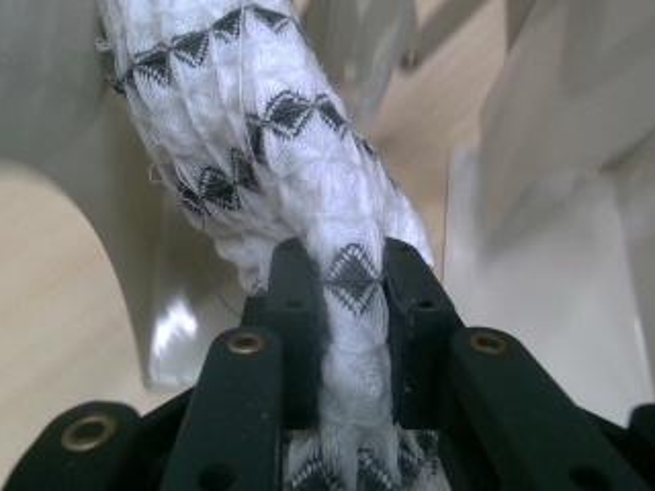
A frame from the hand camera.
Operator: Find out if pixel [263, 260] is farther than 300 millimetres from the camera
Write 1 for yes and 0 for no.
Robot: 0
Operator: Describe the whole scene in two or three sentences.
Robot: A black gripper is pinching a white, textured piece of fabric with dark diamond-patterned bands and a few loose threads. Behind it are pale, glossy, see-through-looking panels or containers. A light tan surface is visible beneath and to the left.
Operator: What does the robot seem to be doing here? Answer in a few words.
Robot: Gripping and moving a piece of fabric
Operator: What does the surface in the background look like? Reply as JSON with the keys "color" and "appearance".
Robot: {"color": "light tan", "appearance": "smooth, like pale wood"}
